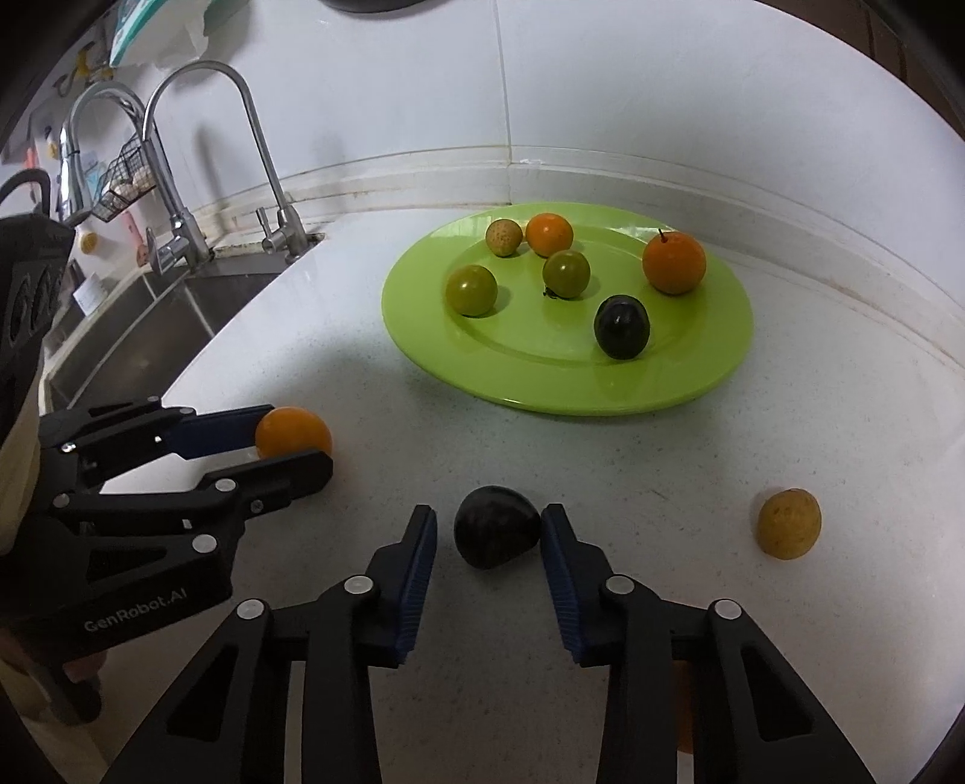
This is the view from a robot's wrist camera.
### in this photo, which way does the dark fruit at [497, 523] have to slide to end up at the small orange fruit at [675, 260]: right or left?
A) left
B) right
B)

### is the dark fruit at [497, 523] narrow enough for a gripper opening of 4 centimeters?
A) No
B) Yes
B)

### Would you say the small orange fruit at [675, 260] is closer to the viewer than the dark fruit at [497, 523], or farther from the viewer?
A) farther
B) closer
A)

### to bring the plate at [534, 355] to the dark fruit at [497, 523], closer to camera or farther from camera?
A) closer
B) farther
A)

